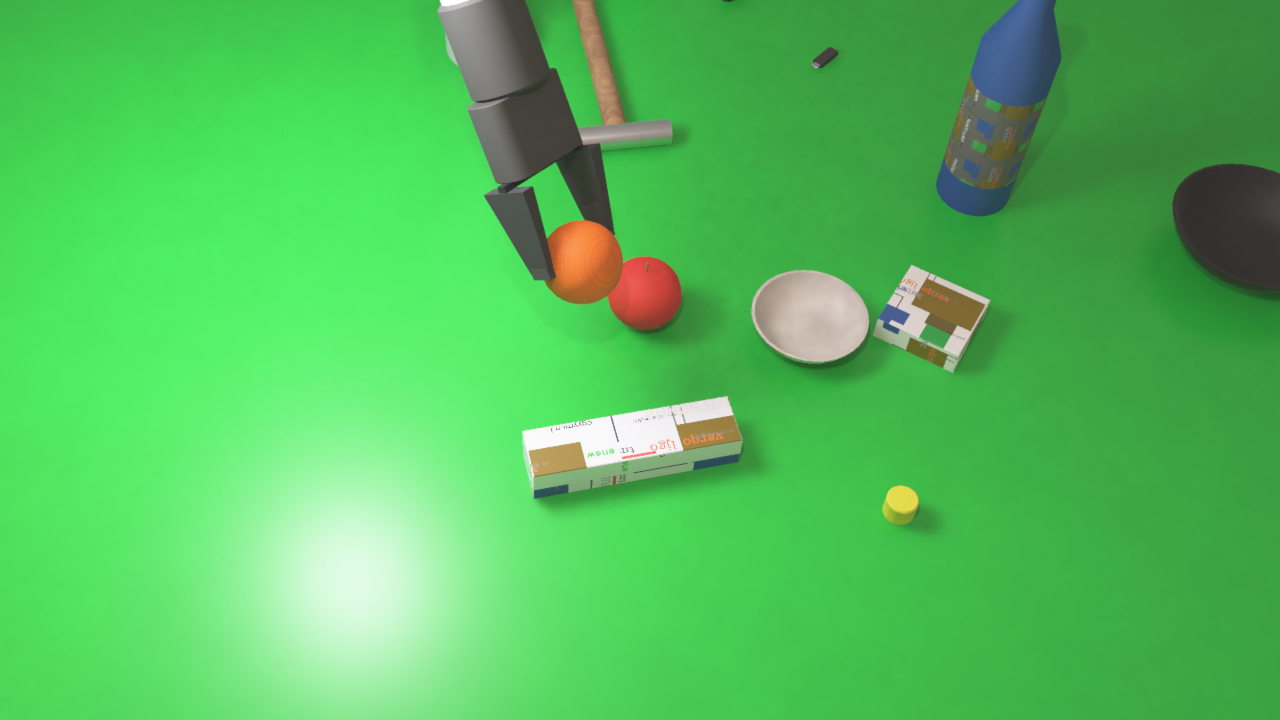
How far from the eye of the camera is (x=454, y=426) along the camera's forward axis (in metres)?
1.235

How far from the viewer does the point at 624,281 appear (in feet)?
4.172

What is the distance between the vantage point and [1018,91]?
1293mm

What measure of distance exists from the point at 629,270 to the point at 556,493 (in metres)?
0.221

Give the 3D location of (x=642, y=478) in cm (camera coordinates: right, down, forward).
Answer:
(0.2, 10.3, 121.0)

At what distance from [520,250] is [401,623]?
315 millimetres

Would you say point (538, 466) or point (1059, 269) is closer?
point (538, 466)

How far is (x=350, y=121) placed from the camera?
57.53 inches

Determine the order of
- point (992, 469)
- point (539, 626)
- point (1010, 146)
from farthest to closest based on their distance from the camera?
point (1010, 146) > point (992, 469) > point (539, 626)

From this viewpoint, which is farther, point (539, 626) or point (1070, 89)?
point (1070, 89)

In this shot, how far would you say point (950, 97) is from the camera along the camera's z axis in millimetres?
1535

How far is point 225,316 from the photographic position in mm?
1296

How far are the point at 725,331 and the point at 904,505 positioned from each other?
0.247 meters

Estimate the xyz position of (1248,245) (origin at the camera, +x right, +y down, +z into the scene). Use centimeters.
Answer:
(61.9, -11.7, 141.6)

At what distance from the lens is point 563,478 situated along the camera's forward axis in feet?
3.866

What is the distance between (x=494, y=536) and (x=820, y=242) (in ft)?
1.512

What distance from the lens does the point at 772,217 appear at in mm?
1410
